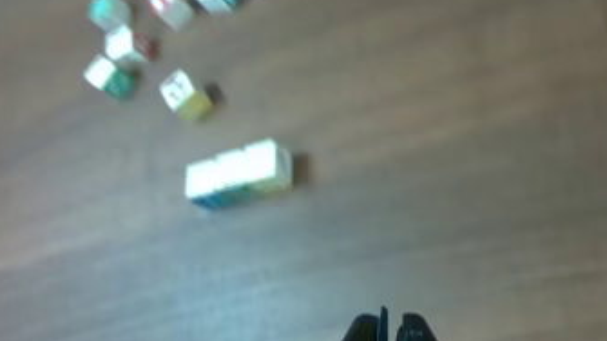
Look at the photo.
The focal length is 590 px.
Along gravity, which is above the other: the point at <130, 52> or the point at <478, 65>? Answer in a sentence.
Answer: The point at <130, 52> is higher.
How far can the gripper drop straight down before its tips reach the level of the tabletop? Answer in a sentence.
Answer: The drop is 314 millimetres.
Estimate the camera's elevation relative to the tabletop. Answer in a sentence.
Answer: The camera is at 407 millimetres.
